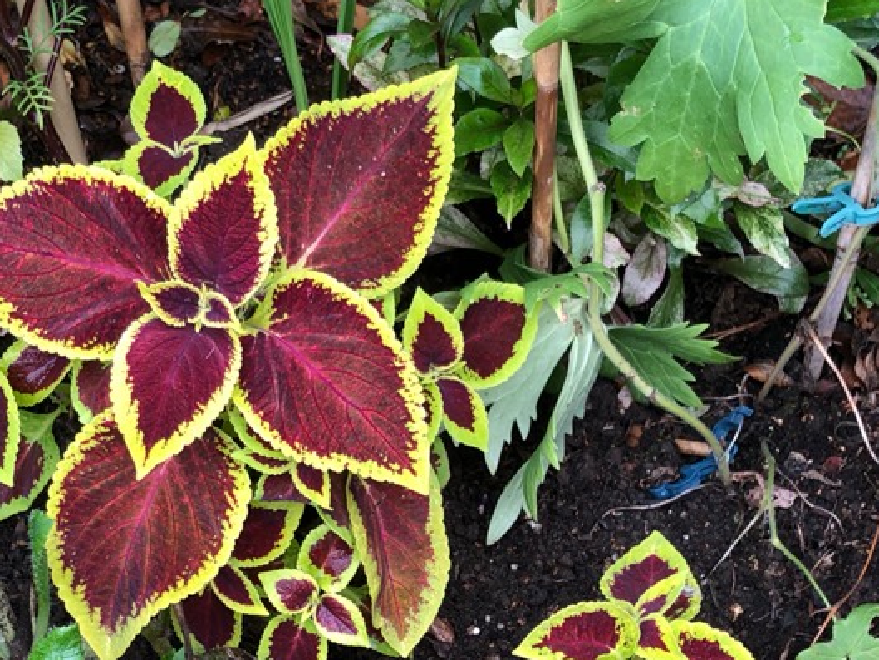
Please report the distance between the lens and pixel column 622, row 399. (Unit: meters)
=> 0.91
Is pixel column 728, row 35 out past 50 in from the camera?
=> no
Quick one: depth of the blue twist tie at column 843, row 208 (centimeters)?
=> 82
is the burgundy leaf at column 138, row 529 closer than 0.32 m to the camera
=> no
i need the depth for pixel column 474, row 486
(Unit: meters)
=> 0.90
